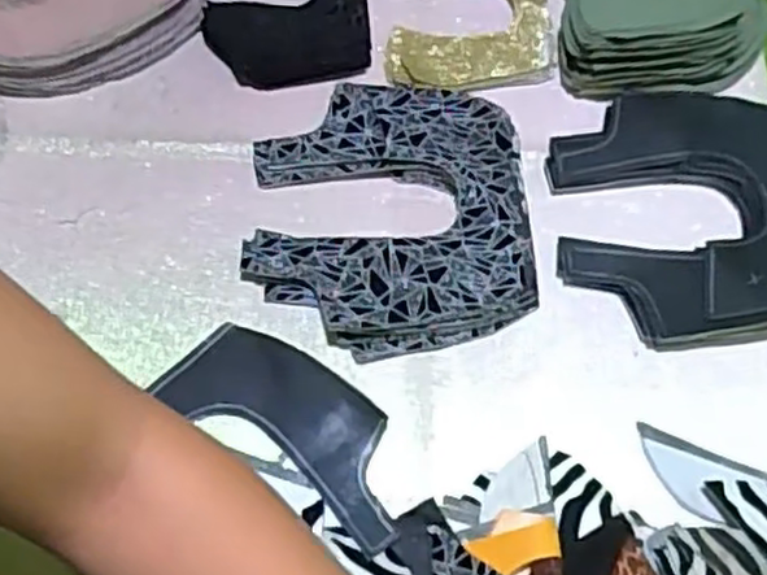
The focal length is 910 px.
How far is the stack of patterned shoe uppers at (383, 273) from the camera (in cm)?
62.1
